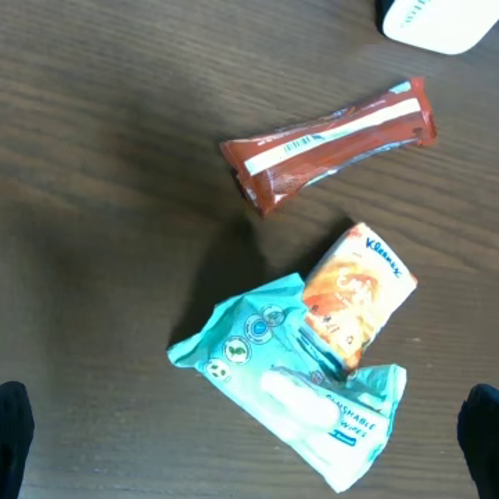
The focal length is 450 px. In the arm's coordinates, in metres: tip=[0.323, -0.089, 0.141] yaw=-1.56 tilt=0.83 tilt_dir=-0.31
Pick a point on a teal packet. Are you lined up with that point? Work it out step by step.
Teal packet: at (254, 352)
Where the gripper would land, going straight down: (144, 403)
Offset right in the image ≈ 0.042 m
Offset up in the image ≈ 0.024 m
Image right, in the arm's axes = (cos(yaw), sin(yaw)) = (cos(-1.56), sin(-1.56)) = (0.011, -1.000)
Image up, in the arm's axes = (-sin(yaw), cos(yaw)) = (1.000, 0.011)
Move = offset right * image right + offset up * image up = 0.042 * (0.011, -1.000) + 0.024 * (1.000, 0.011) = (0.024, -0.042) m
Target = tip + move = (0.323, -0.089) + (0.024, -0.042) = (0.347, -0.131) m
Distance to move = sqrt(0.024^2 + (-0.042)^2) = 0.048 m
Lined up (within 0.02 m)? 0.048 >= 0.02, so no
